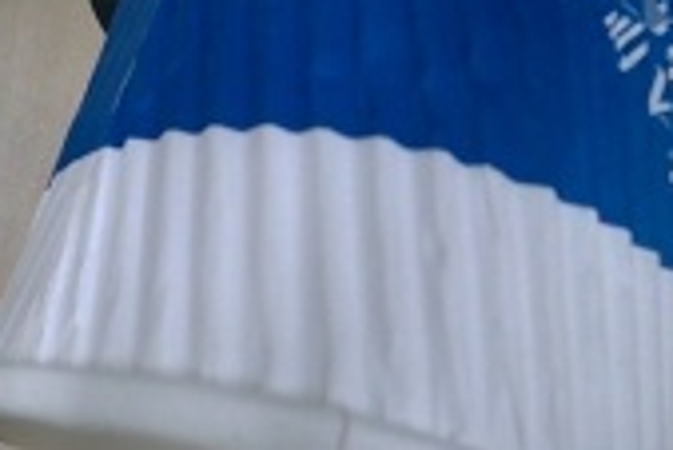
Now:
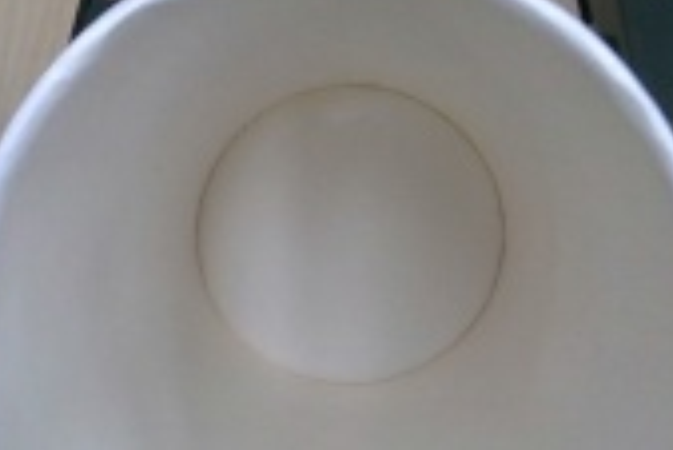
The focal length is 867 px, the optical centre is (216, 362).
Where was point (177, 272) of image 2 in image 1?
hidden
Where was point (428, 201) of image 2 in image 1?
hidden
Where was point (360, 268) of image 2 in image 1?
hidden
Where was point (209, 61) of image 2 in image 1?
out of view
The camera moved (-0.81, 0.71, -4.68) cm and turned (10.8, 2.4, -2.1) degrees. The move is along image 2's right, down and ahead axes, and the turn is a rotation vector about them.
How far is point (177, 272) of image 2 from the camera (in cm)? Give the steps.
Same point in image 1: hidden, so can't triangulate
Depth ≈ 13.8 cm
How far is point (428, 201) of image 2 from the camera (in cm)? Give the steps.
Same point in image 1: hidden, so can't triangulate
Depth ≈ 13.7 cm
